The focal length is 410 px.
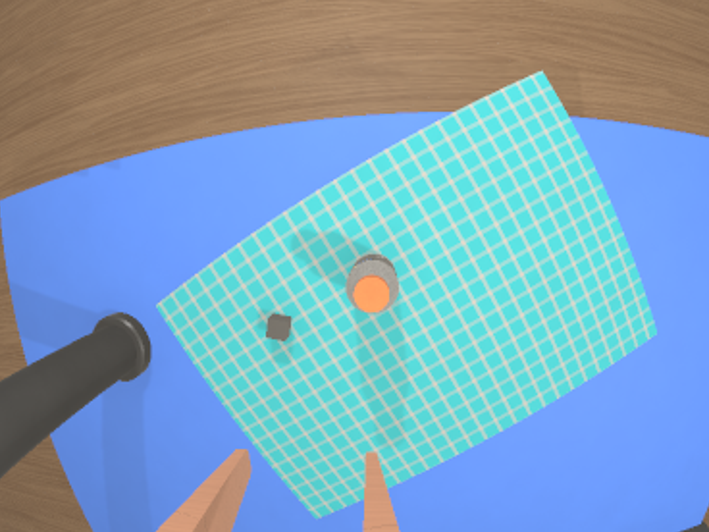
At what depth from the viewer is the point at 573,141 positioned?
0.418 meters

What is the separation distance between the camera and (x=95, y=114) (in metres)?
1.118

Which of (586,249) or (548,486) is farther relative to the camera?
(548,486)

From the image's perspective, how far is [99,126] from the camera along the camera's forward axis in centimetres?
112.2

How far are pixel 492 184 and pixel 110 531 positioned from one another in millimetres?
822

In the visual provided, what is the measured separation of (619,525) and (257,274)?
2.246 ft

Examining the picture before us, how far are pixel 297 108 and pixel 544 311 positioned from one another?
0.893m

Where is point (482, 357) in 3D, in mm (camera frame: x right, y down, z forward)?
(151, 105, 456)

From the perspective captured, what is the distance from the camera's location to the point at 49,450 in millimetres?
1307

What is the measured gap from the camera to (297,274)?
0.457 m

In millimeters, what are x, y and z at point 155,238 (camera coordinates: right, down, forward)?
(-243, -40, 463)

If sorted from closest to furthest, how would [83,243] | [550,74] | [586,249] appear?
1. [586,249]
2. [83,243]
3. [550,74]

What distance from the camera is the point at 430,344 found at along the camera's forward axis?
45.8cm

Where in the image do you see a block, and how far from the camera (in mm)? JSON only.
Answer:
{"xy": [278, 326], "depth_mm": 443}

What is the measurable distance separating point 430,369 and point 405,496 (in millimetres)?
192

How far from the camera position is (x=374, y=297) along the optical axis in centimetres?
34.2

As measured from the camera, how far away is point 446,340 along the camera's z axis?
0.456 metres

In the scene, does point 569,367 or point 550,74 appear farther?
point 550,74

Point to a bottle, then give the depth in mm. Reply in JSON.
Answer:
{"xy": [372, 284], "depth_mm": 340}
